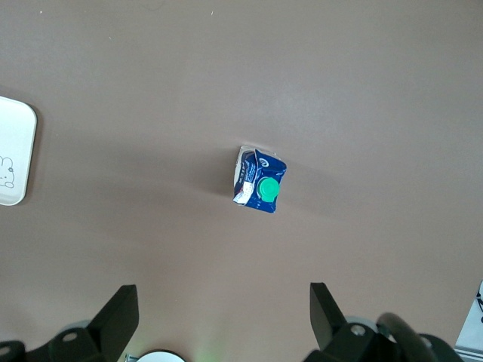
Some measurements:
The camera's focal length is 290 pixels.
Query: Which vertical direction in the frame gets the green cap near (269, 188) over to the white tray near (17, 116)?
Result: up
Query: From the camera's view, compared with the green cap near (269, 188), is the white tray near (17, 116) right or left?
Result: left
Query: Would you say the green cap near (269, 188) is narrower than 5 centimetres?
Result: yes
